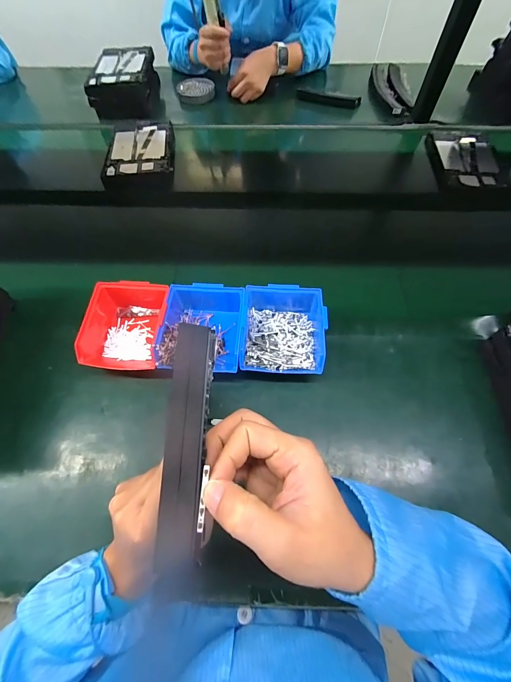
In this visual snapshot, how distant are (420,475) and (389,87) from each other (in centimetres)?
108.5

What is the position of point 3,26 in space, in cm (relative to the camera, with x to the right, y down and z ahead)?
(-108.7, -135.8, 130.4)

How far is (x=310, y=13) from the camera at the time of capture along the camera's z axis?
2.960 ft

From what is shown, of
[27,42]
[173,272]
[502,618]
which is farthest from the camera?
[27,42]

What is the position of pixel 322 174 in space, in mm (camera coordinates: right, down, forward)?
(249, -622, 1129)

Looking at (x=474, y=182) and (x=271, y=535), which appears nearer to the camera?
(x=271, y=535)

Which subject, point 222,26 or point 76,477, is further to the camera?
point 222,26

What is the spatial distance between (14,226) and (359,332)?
0.730 meters

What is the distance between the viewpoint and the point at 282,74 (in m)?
0.884

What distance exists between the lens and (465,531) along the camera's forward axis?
29.1 cm

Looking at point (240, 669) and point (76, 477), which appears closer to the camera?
point (240, 669)

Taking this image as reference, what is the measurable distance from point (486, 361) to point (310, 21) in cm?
109.2

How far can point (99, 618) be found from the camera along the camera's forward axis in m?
0.267

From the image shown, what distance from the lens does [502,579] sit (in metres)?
0.267

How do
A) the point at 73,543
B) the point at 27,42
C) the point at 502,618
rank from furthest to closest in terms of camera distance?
the point at 27,42 > the point at 73,543 > the point at 502,618

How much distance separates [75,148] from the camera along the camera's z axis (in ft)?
3.415

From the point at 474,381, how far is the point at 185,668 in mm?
517

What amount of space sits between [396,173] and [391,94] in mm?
209

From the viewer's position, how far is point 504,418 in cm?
42.6

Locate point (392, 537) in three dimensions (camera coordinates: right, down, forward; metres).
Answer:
(0.099, 0.142, 0.218)

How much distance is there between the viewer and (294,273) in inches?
25.69

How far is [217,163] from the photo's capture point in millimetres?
1077

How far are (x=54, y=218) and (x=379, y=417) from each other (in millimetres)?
773
